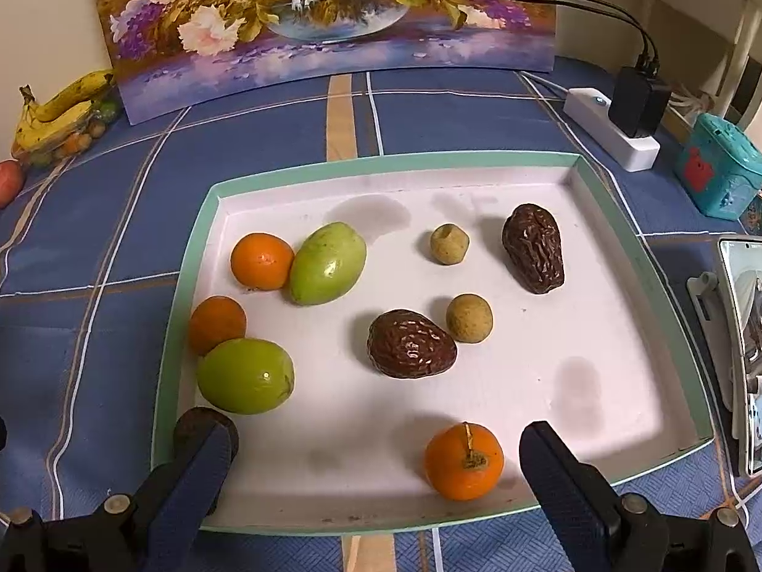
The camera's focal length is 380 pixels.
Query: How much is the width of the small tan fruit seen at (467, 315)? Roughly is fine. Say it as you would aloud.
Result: one inch
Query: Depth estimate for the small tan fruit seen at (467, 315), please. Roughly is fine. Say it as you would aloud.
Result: seven inches
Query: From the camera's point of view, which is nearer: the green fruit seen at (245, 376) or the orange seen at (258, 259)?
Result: the green fruit
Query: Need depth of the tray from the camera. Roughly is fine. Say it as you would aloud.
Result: eight inches
